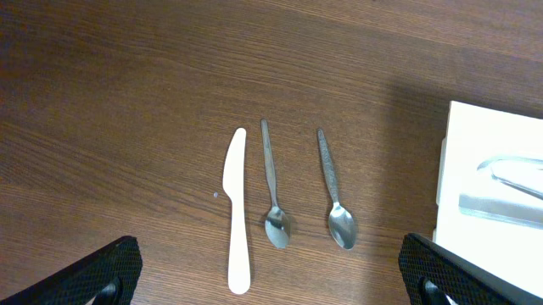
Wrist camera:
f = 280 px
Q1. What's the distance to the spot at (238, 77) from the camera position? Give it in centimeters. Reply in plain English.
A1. The spot at (238, 77) has a depth from the camera of 32.8 centimeters.

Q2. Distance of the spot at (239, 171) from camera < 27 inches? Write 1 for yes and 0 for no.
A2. 1

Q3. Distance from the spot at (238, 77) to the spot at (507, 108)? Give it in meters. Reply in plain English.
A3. The estimated distance from the spot at (238, 77) to the spot at (507, 108) is 0.330 meters.

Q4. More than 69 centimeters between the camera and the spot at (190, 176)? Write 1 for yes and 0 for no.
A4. 0

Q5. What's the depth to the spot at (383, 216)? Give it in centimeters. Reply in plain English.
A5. Along the camera's viewing axis, the spot at (383, 216) is 30.3 centimeters out.

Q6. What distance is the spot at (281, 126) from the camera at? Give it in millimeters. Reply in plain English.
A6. The camera sees the spot at (281, 126) at a depth of 318 millimeters.

